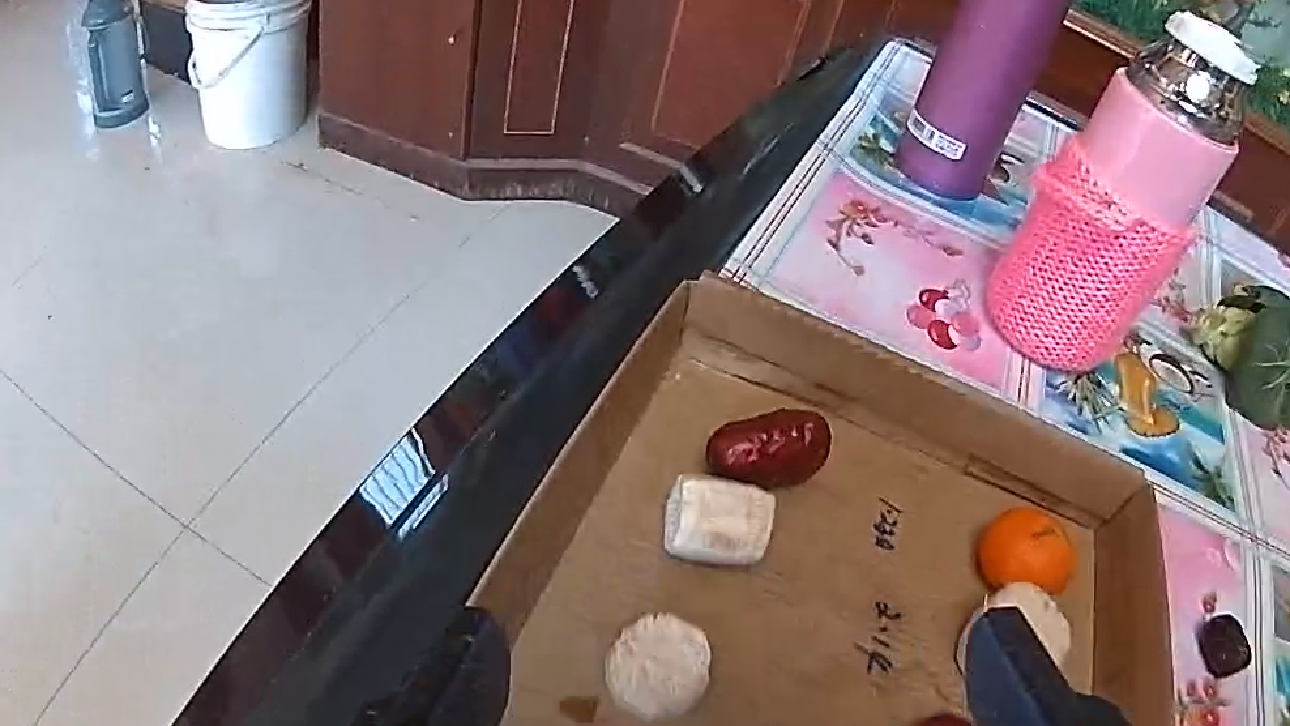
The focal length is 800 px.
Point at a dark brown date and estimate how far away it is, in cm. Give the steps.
Location: (776, 448)
Opposite edges: (706, 464), (830, 439)
Apparent span = √((830 − 706)² + (464 − 439)²) = 126 px
Physical span ≈ 4.5 cm
Depth = focal length × physical span ÷ apparent span = 800 × 4.5 ÷ 126 = 28.6 cm
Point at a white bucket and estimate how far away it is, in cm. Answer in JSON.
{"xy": [246, 17], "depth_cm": 128.7}
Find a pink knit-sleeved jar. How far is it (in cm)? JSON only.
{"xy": [1116, 206], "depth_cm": 31.7}
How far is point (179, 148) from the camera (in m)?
1.460
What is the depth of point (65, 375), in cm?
101.4
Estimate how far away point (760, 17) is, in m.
1.287
